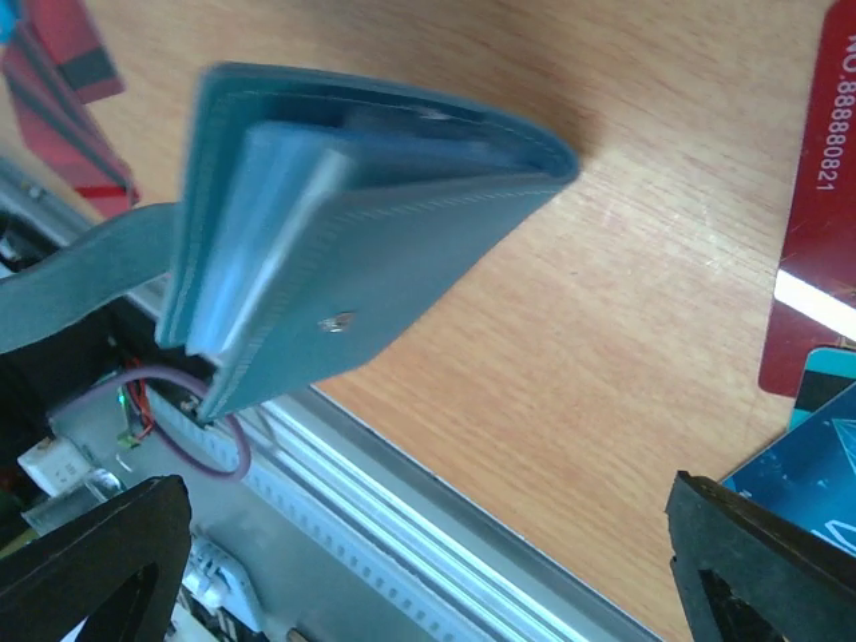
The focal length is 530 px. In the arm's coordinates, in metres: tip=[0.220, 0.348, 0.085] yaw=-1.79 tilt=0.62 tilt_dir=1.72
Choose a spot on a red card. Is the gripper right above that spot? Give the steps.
Red card: pixel (812, 314)
Where the gripper would land: (582, 299)
Error right in the image ≈ 0.050 m
Error up in the image ≈ 0.016 m (as if seen from straight overhead; perspective puts the point's pixel below the landing spot)
Image right, in the arm's axes = (cos(yaw), sin(yaw)) = (cos(-1.79), sin(-1.79)) = (-0.217, -0.976)
Image up, in the arm's axes = (-sin(yaw), cos(yaw)) = (0.976, -0.217)
Move = error right * image right + error up * image up = 0.050 * (-0.217, -0.976) + 0.016 * (0.976, -0.217) = (0.005, -0.052) m
Goal = tip + move = (0.220, 0.348) + (0.005, -0.052) = (0.225, 0.296) m
Length of the move = sqrt(0.005^2 + (-0.052)^2) = 0.052 m
Lined up (within 0.02 m)? 0.052 >= 0.02, so no
